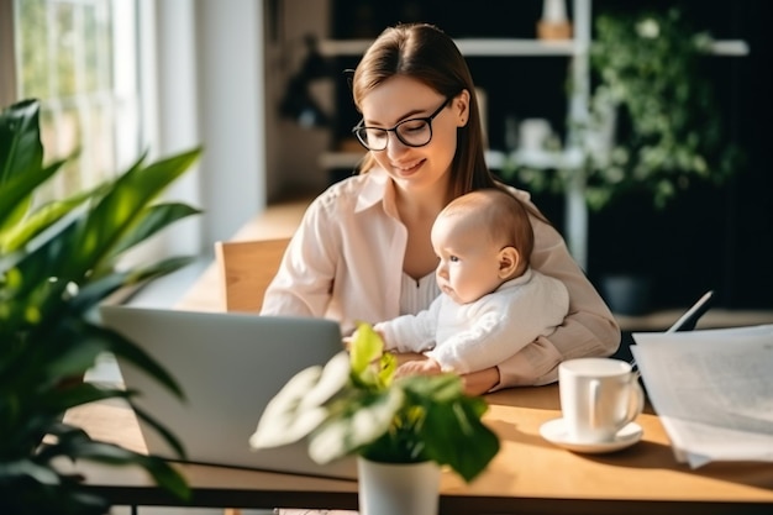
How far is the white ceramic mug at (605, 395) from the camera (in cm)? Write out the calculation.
Endpoints: (560, 399), (643, 399)
True size ≈ 9.8 cm
Size in pixels = 643 − 560 = 83 px
Focal length ≈ 1160 px
Distance from the camera = focal length × true size / size in pixels = 1160 × 9.8 / 83 = 137.0 cm
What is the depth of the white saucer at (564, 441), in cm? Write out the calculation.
Endpoints: (538, 430), (642, 436)
True size ≈ 12.5 cm
Size in pixels = √((642 − 538)² + (436 − 430)²) = 104 px
Distance from the camera = focal length × true size / size in pixels = 1160 × 12.5 / 104 = 139.4 cm
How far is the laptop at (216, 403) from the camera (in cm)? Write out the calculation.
Endpoints: (101, 318), (340, 334)
True size ≈ 26.6 cm
Size in pixels = √((340 − 101)² + (334 − 318)²) = 240 px
Distance from the camera = focal length × true size / size in pixels = 1160 × 26.6 / 240 = 128.6 cm
